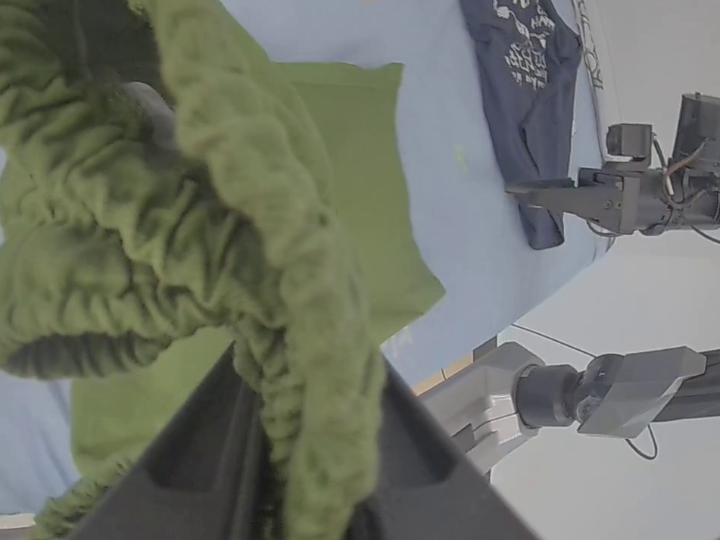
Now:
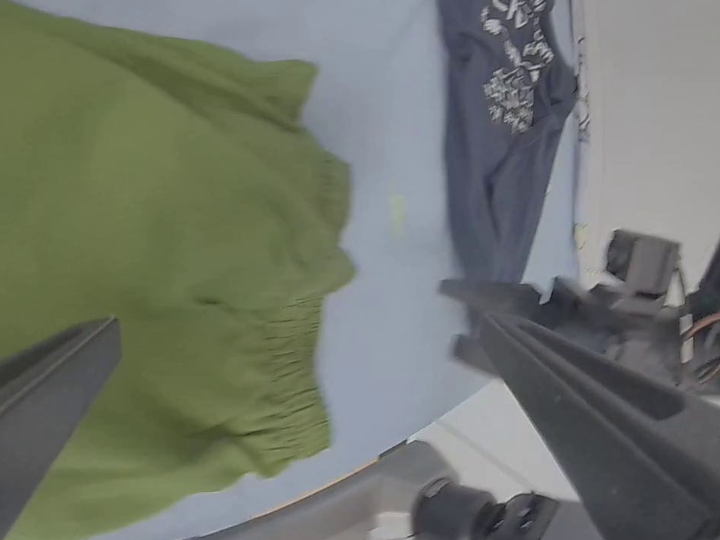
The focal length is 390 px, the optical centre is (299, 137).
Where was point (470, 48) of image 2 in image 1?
[490, 34]
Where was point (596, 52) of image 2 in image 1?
[595, 11]
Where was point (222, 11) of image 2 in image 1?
[336, 43]
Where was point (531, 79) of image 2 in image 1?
[540, 45]
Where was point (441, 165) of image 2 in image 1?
[484, 121]
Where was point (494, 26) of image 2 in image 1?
[504, 12]
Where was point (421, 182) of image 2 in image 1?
[472, 134]
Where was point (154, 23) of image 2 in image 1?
[302, 58]
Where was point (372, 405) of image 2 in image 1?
[469, 300]
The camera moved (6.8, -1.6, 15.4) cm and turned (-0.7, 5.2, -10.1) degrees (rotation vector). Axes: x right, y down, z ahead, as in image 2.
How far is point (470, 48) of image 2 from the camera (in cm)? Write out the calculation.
Match in image 1: (490, 34)
Lens distortion: too large to triangulate
Depth ≈ 36.8 cm
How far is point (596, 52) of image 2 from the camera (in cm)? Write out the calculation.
Match in image 1: (595, 11)
Lens distortion: too large to triangulate
Depth ≈ 65.0 cm
